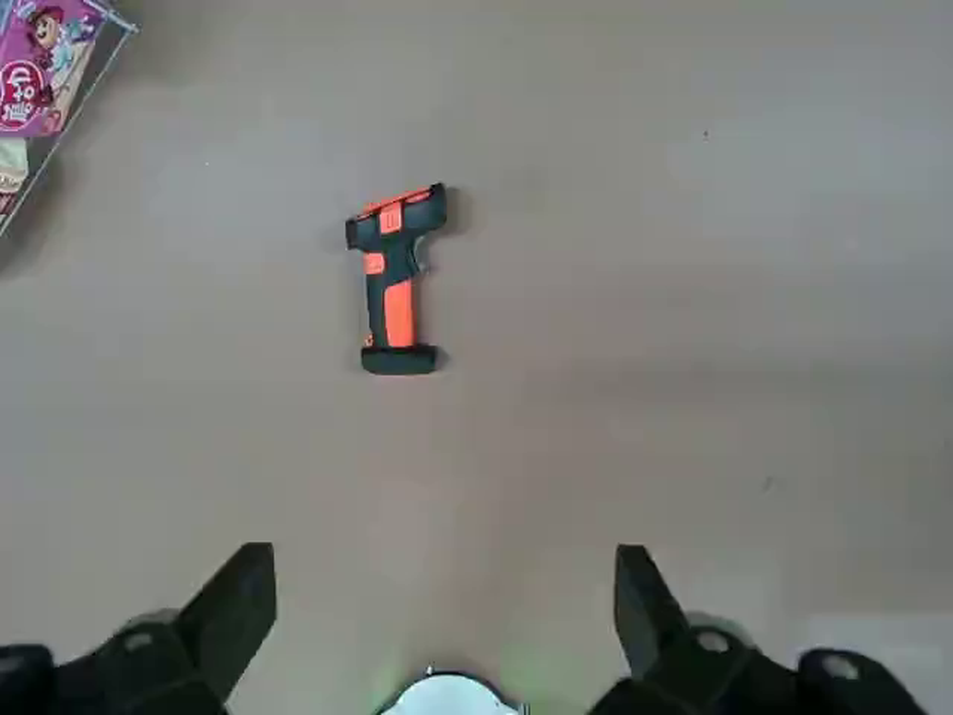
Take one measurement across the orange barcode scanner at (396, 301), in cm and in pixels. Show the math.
Real size ≈ 18.2 cm
Endpoints: (396, 197), (396, 374)
Size in pixels = 374 - 197 = 177 px
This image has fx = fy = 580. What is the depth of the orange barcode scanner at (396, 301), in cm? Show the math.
Depth = focal length * real size / size in pixels = 580 * 18.2 / 177 = 59.6 cm
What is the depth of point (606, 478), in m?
0.664
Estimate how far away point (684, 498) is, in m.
0.669
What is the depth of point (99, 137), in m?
0.586
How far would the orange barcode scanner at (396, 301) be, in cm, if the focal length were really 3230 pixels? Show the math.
Depth = focal length * real size / size in pixels = 3230 * 18.2 / 177 = 332.1 cm
